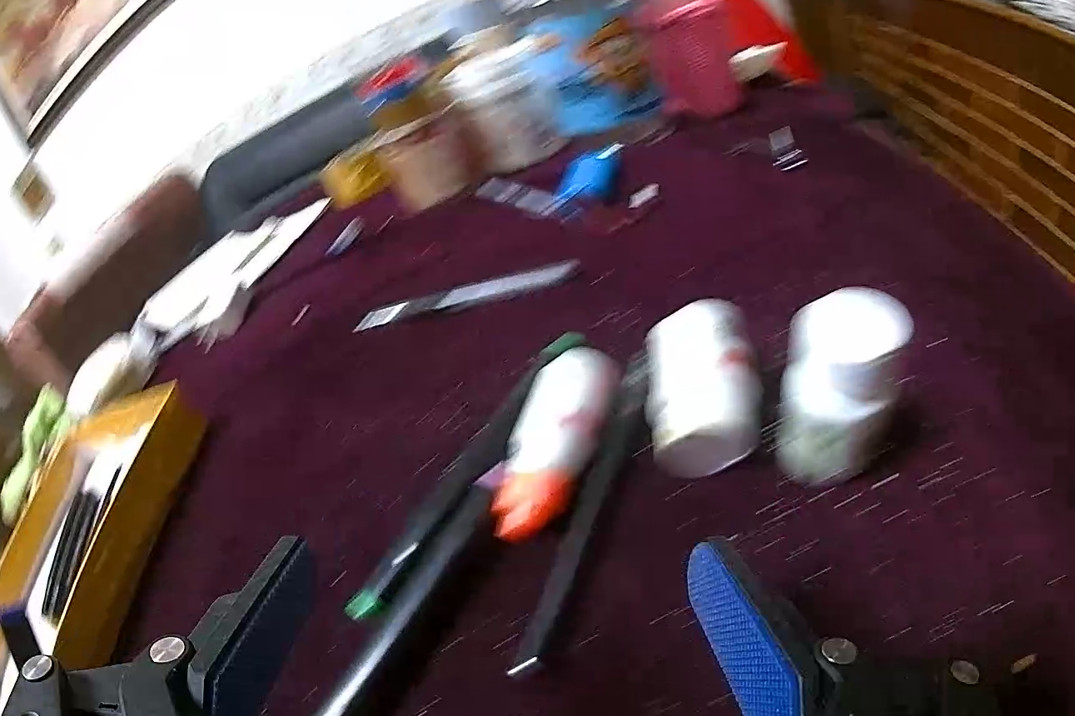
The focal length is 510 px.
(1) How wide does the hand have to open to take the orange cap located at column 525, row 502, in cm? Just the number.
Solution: 2.8
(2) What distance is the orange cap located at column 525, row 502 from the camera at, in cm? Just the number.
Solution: 17.2
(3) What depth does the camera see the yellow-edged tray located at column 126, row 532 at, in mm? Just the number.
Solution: 249
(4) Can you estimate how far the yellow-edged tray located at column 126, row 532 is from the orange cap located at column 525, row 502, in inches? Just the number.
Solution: 10.0
